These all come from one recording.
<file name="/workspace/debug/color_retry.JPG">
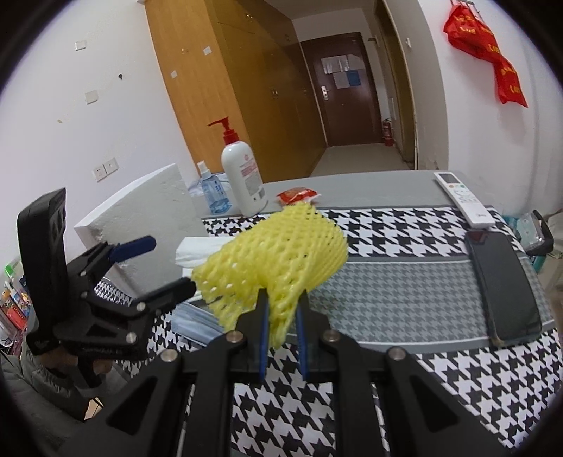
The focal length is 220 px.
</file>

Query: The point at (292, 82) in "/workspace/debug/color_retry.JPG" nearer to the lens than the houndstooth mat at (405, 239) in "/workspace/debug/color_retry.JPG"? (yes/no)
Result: no
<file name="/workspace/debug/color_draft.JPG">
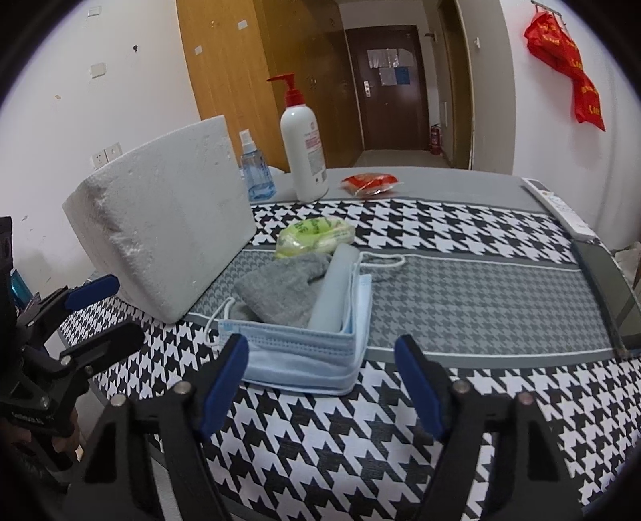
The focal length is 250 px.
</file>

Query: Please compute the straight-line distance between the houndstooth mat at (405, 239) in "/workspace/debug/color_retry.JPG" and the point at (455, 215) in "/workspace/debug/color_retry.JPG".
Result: around 115 mm
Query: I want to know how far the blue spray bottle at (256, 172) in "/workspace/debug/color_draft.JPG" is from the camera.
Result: around 385 mm
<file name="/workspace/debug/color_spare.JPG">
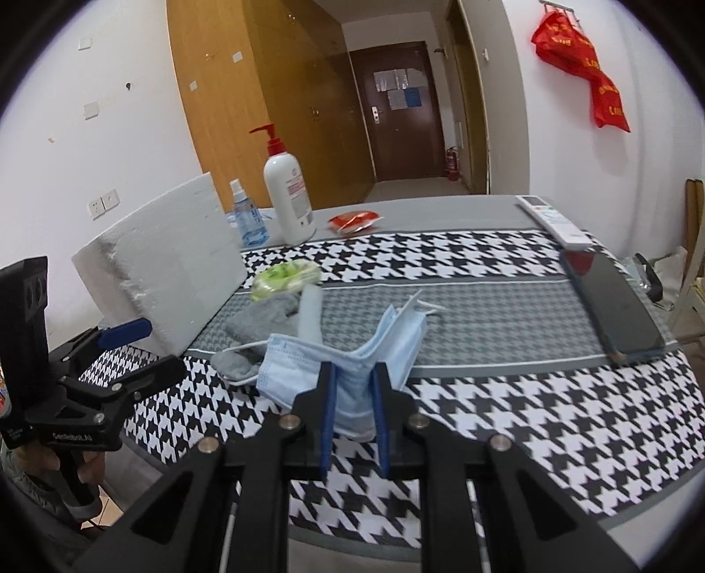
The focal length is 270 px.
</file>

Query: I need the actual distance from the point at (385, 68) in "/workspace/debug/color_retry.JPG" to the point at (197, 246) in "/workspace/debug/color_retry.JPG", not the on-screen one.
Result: around 3374 mm
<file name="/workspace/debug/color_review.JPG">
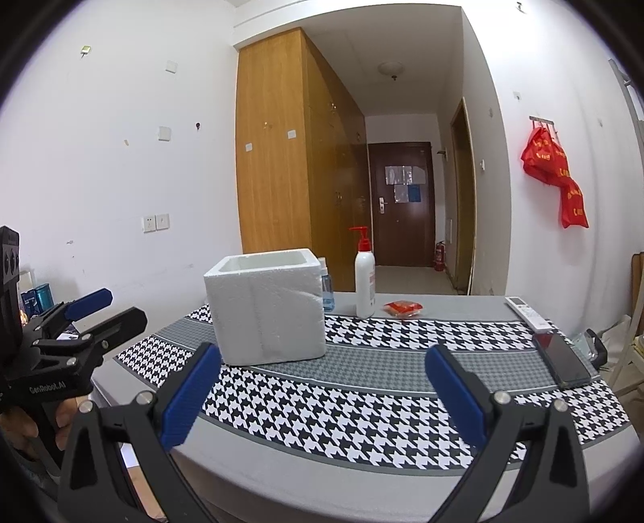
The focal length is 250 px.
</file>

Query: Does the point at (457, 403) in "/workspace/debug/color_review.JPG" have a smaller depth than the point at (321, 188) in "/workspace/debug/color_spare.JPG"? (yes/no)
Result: yes
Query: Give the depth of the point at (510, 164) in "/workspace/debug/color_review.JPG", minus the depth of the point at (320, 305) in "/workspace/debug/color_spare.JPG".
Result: 736 mm
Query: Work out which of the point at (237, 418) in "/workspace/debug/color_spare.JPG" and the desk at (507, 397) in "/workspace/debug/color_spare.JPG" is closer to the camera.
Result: the desk at (507, 397) in "/workspace/debug/color_spare.JPG"
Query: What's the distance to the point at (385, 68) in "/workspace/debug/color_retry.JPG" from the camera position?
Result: around 2044 mm
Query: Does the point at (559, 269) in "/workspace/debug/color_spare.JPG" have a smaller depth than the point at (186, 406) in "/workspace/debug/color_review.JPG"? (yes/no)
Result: no
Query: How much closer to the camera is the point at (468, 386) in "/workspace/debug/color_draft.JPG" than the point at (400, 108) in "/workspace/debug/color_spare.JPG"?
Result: 2867 mm
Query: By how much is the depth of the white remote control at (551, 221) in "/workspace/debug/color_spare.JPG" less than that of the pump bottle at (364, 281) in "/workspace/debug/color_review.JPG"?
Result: 225 mm
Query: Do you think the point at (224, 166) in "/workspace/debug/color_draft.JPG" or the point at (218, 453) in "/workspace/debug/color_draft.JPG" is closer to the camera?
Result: the point at (218, 453) in "/workspace/debug/color_draft.JPG"
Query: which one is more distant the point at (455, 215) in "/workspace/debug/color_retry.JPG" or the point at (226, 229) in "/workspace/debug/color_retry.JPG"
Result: the point at (226, 229) in "/workspace/debug/color_retry.JPG"
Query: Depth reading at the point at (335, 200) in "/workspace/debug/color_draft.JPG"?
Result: around 355 mm
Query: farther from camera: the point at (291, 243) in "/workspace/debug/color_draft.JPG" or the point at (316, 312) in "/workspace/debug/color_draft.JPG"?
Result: the point at (291, 243) in "/workspace/debug/color_draft.JPG"
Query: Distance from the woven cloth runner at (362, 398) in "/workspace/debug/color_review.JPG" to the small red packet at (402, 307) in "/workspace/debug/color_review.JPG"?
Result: around 275 mm
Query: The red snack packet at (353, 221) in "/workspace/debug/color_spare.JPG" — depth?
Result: around 388 mm
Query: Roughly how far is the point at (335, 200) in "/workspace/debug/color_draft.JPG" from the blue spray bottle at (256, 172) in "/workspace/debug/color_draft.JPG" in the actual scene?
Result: around 149 mm
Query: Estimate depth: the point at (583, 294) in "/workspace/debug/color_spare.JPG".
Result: around 189 mm
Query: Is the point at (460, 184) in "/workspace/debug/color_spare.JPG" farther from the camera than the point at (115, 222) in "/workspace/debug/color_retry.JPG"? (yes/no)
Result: yes
